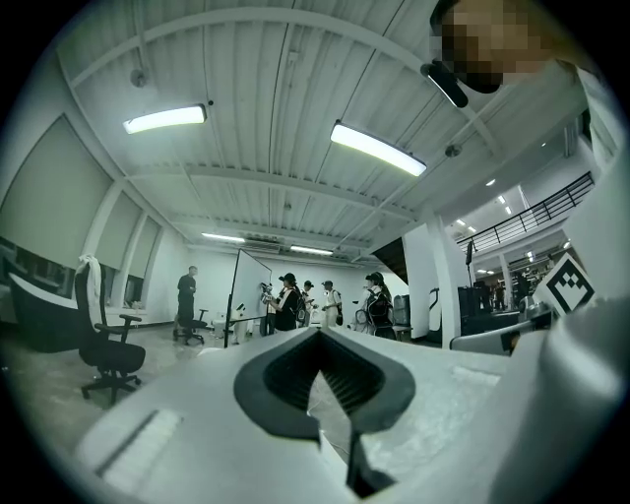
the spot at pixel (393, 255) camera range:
376 centimetres
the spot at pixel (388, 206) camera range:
242 centimetres
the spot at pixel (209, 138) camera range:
132 centimetres
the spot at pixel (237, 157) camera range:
167 centimetres
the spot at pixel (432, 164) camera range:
154 centimetres
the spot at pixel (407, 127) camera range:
118 centimetres
